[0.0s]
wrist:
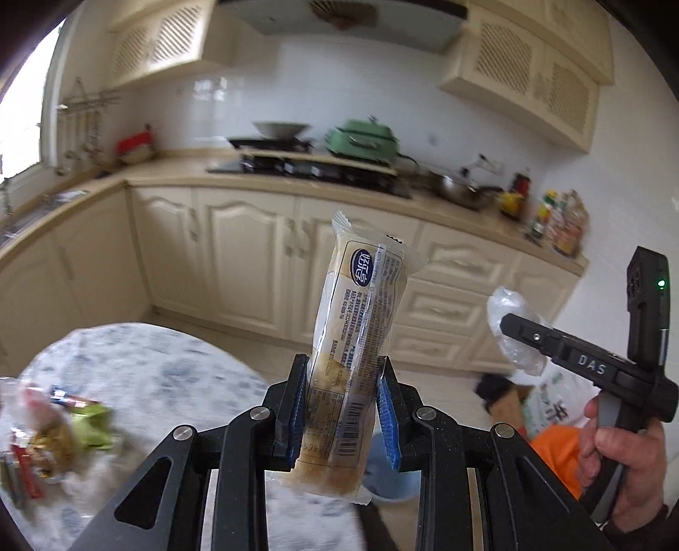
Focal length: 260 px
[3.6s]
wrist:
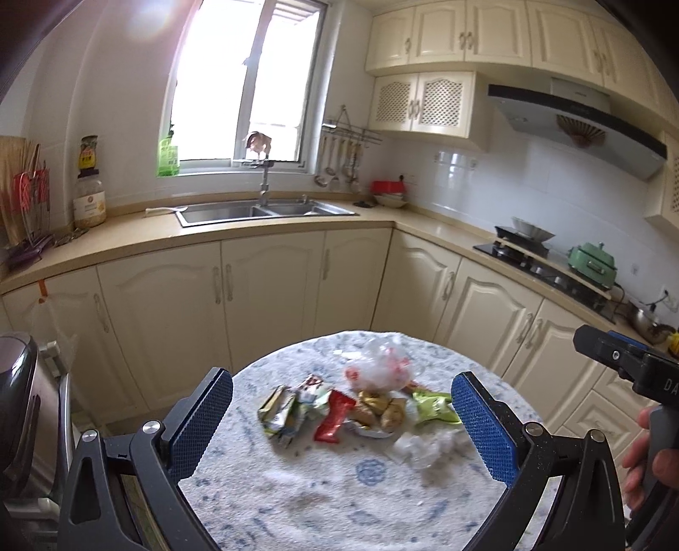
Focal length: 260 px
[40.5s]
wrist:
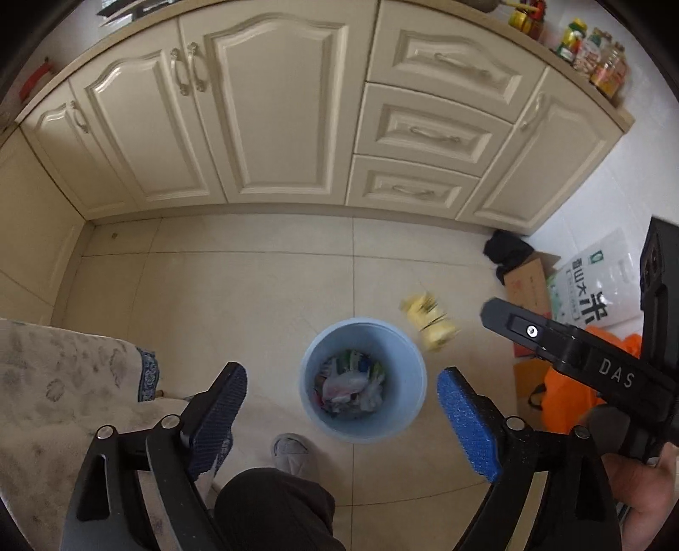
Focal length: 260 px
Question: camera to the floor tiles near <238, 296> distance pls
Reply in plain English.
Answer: Its depth is about 0.763 metres.

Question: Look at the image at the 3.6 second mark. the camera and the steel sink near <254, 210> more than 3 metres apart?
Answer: Nope

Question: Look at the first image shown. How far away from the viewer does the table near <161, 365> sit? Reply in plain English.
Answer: Around 0.272 metres.

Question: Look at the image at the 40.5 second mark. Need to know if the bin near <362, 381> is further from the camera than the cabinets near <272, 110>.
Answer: Yep

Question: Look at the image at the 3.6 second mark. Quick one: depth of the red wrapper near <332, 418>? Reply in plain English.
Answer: It's about 0.339 metres away.

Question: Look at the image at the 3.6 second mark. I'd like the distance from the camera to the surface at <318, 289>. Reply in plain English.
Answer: Depth: 1.385 metres.

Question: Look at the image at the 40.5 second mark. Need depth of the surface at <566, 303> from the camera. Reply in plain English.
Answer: The surface at <566, 303> sits about 0.667 metres away.

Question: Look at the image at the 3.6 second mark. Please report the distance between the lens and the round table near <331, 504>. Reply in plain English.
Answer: It's about 0.234 metres away.

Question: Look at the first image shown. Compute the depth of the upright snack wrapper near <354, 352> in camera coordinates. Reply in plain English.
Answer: About 0.103 metres from the camera.

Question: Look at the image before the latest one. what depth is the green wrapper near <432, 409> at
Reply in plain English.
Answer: It's 0.355 metres away.

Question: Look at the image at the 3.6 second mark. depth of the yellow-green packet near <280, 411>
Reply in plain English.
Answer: It's 0.334 metres away.

